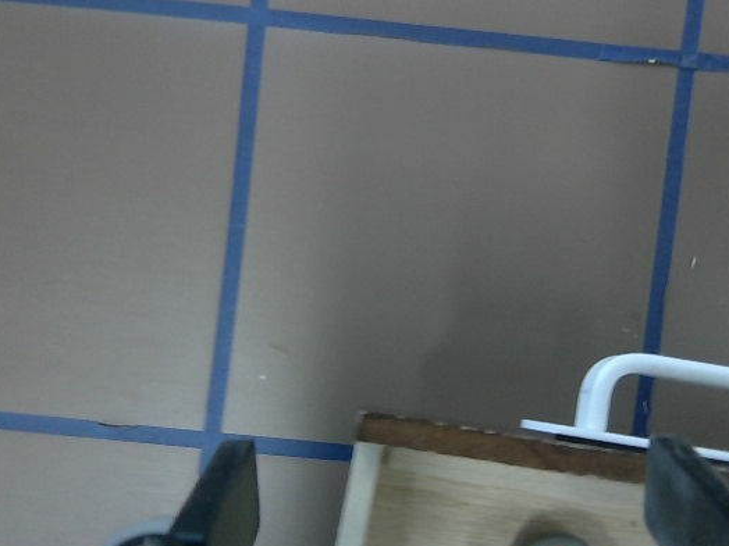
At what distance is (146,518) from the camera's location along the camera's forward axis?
1.214ft

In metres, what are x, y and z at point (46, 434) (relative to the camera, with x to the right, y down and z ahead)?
(-0.177, 0.090, 0.373)

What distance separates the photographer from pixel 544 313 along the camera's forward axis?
0.36m

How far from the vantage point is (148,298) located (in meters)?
0.37

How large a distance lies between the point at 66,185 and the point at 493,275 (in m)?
0.24

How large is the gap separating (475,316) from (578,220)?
0.08 metres

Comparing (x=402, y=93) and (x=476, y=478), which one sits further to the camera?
(x=402, y=93)

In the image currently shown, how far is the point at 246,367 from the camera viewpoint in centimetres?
36.8

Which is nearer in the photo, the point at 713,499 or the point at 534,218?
the point at 713,499

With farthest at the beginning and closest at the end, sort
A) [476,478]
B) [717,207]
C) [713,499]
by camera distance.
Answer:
[717,207]
[476,478]
[713,499]

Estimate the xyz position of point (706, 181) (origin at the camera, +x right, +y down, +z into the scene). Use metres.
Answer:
(0.194, -0.052, 0.359)

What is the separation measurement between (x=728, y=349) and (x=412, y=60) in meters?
0.24

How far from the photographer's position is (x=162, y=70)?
371mm

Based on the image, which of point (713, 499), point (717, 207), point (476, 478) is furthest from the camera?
point (717, 207)

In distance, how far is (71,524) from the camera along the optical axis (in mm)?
371

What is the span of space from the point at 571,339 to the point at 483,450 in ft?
0.60

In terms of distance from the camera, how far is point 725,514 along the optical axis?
0.340ft

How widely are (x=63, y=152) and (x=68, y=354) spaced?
11.3 centimetres

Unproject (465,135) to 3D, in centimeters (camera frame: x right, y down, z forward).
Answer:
(5.7, -7.7, 36.5)

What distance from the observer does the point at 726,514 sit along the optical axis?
0.10m

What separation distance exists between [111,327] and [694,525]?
0.33 meters

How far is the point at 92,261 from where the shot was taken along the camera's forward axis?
0.37 m

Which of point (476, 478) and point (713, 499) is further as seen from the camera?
point (476, 478)
